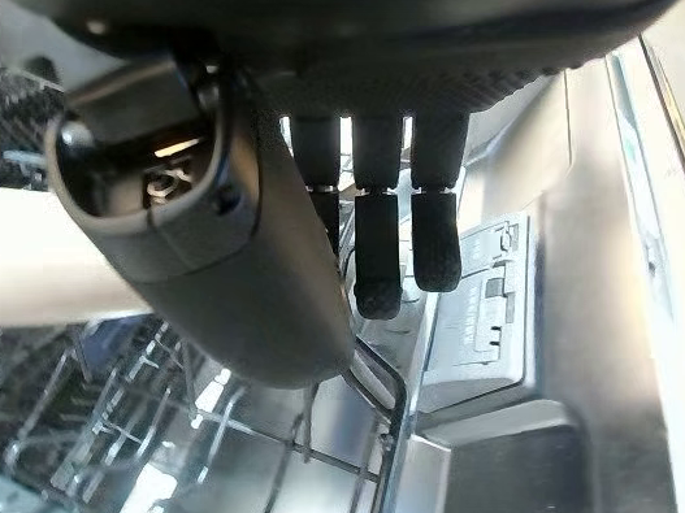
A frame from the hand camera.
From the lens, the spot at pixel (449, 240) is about 12.9 centimeters away.
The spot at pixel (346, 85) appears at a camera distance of 6.7 centimeters.
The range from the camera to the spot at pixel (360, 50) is 5.6 centimeters.
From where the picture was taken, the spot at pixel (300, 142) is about 12.0 centimeters away.
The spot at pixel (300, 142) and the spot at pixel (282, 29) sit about 6.9 centimeters from each other.
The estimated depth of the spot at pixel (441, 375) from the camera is 21.2 centimeters.
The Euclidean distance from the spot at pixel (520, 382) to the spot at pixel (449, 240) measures 11.3 centimeters.
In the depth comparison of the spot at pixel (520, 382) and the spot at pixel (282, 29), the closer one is the spot at pixel (282, 29).
